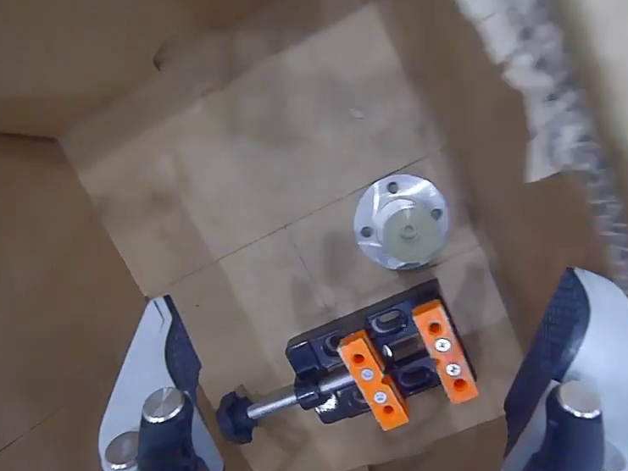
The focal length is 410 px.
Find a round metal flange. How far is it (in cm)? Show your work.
Position in the image: (405, 229)
Endpoints: (353, 217), (450, 227)
Span in pixels = √((450 - 353)² + (227 - 217)²) = 98 px
True span ≈ 5.7 cm
Distance = focal length · true span / span in pixels = 410 · 5.7 / 98 = 23.8 cm
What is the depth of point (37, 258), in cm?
20.7
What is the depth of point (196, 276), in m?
0.266
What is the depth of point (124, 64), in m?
0.212
